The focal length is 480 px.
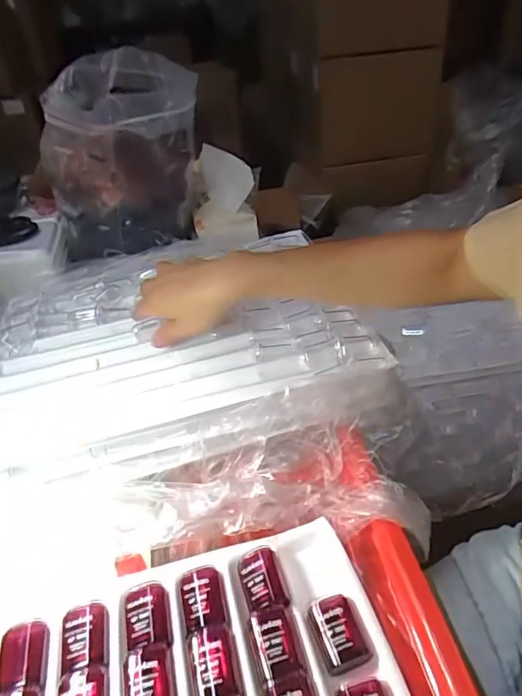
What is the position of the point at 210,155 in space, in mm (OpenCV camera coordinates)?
(-81, -307, 769)

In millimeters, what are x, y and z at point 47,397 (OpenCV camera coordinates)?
(-208, 48, 471)

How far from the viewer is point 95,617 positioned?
34.3 cm

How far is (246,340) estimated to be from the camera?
495 mm

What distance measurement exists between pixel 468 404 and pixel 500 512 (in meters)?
0.148

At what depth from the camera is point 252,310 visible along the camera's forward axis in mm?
521

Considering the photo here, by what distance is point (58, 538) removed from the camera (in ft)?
1.271

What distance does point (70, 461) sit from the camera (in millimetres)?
416

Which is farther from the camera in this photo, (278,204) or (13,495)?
(278,204)

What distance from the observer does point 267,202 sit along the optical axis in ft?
4.999

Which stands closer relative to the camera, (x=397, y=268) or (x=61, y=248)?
(x=397, y=268)

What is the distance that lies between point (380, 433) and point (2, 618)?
0.335 metres

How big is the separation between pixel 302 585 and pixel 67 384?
29.1 centimetres

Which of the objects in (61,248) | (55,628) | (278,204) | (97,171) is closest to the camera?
(55,628)

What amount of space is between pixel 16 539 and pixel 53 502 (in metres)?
0.037

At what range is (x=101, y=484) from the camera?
412mm

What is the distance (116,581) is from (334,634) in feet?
0.536

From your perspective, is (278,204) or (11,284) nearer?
(11,284)

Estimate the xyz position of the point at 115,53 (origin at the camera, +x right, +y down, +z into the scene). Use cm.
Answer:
(-18.8, -38.0, 62.5)

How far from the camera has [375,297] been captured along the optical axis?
0.415m

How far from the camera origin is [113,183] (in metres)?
0.600

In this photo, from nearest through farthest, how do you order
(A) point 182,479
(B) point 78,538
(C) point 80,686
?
(C) point 80,686 < (B) point 78,538 < (A) point 182,479

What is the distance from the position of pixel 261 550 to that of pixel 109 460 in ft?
0.503
